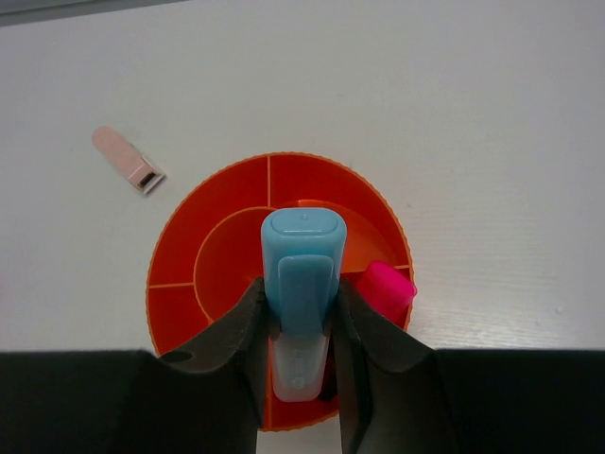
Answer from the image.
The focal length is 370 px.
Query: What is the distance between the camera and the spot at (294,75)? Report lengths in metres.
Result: about 0.351 m
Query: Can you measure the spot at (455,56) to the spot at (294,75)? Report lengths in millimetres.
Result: about 144 mm
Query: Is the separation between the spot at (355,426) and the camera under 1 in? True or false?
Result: false
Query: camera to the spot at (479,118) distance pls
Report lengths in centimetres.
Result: about 29.7 cm
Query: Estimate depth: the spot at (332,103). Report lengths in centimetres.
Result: about 33.2 cm
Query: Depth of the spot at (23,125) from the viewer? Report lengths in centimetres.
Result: about 41.3 cm
